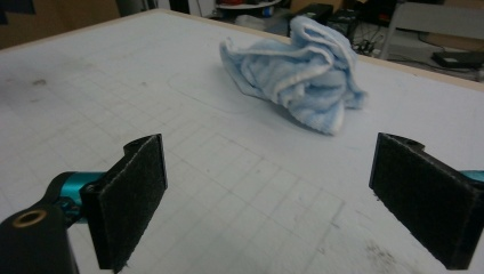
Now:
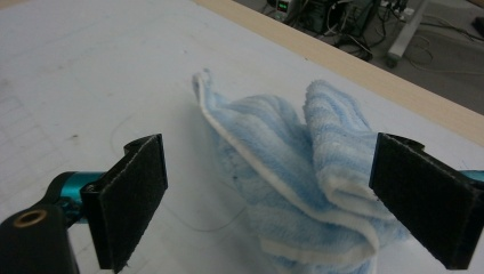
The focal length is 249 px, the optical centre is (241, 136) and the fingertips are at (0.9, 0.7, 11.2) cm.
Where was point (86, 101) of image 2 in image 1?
[146, 69]
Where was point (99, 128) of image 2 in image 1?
[159, 79]
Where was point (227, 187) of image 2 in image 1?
[248, 96]
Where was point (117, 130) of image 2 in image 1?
[171, 79]
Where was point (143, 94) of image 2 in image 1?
[184, 64]
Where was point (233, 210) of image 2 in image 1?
[253, 104]
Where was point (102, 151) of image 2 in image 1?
[163, 87]
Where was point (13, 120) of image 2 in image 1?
[101, 79]
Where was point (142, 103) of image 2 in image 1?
[184, 67]
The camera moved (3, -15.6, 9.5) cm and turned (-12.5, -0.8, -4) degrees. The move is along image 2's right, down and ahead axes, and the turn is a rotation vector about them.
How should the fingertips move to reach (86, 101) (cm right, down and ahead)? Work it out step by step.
Same point in image 1: (146, 69)
Lens distortion: small
Corrected for the turn = (146, 69) rotated by (12.5, 0.8, 4) degrees = (149, -1)
Parallax in y = -1 − 101 = -102 px
Pixels from centre = -1 − 136 = -137 px
Depth = (focal length × move down − pixels from centre × move ahead) / parallax = (249 × (-15.6) − (-137) × 9.5) / (-102) = (-3884.4 − (-1301.5)) / (-102) = -2582.9 / (-102) = 25.3 cm
Right of the camera ≈ -15.9 cm
Down from the camera ≈ -3.7 cm
From the fingertips = (right, down, depth) − fingertips = (-15.9, -3.7, 25.3) − (0.9, 0.7, 11.2) = (-16.8, -4.4, 14.1) cm
Between the fingers? no
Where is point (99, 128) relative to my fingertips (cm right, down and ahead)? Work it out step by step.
Same point in image 1: (159, 79)
Lens distortion: small
Corrected for the turn = (159, 79) rotated by (12.5, 0.8, 4) degrees = (163, 12)
Parallax in y = 12 − 128 = -116 px
Pixels from centre = 12 − 136 = -124 px
Depth = (focal length × move down − pixels from centre × move ahead) / parallax = (249 × (-15.6) − (-124) × 9.5) / (-116) = (-3884.4 − (-1178)) / (-116) = -2706.4 / (-116) = 23.3 cm
Right of the camera = (x − centre x) × depth / focal length = (99 − 241) × 23.3 / 249 = -13.3 cm
Down from the camera = (y − centre y) × depth / focal length = (128 − 136) × 23.3 / 249 = -0.7 cm
From the fingertips = (right, down, depth) − fingertips = (-13.3, -0.7, 23.3) − (0.9, 0.7, 11.2) = (-14.2, -1.4, 12.1) cm
Between the fingers? no
